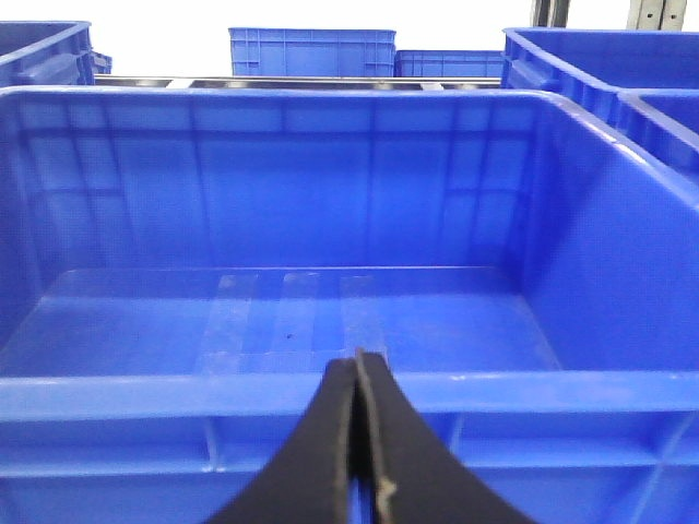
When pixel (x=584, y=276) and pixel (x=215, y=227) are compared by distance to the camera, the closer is pixel (x=584, y=276).
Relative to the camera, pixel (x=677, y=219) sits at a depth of 25.8 cm.
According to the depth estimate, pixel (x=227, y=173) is 42.0 cm from the camera.
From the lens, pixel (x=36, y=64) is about 51.8 cm away.
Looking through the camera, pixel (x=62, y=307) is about 41.7 cm away.
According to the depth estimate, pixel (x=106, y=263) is 45.5 cm from the camera.
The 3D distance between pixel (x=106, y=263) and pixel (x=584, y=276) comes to 37.3 cm.
